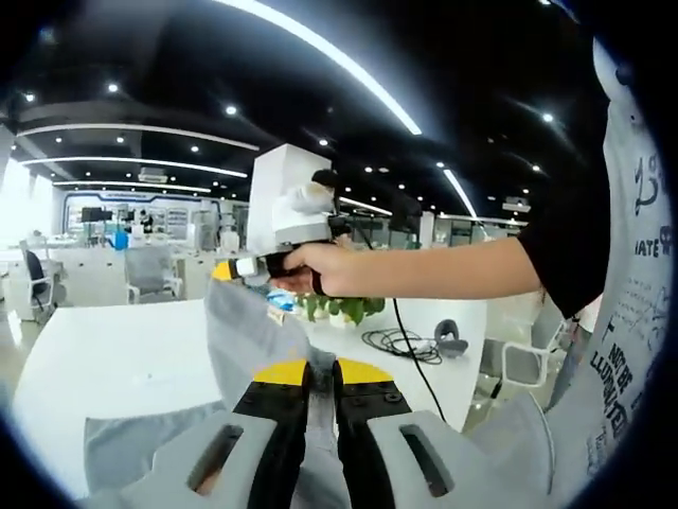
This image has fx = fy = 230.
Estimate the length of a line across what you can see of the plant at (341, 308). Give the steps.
Real size ~ 28.8 cm
Endpoints: (304, 307), (380, 311)
Apparent size = sqrt((380 - 304)**2 + (311 - 307)**2) = 76 px
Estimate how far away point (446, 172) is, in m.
4.03
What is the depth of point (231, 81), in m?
1.93
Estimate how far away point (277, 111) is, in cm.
272.4
